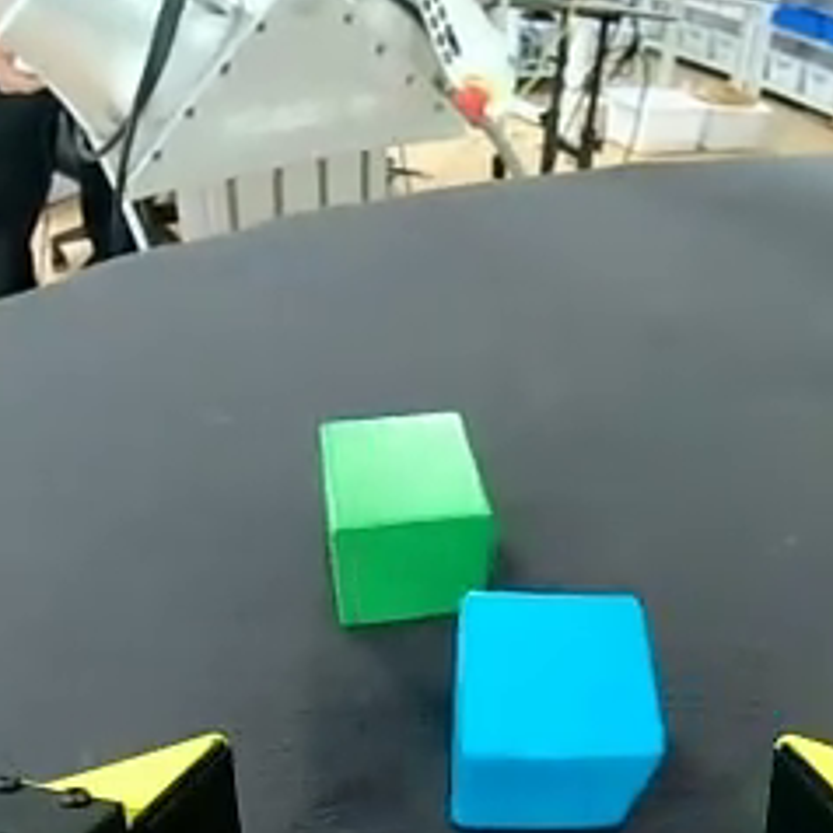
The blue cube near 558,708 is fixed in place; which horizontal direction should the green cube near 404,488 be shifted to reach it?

Right.

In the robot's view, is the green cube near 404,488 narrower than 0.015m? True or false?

False.

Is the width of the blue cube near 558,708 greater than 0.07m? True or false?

False.

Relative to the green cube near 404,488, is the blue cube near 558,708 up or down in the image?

Down.

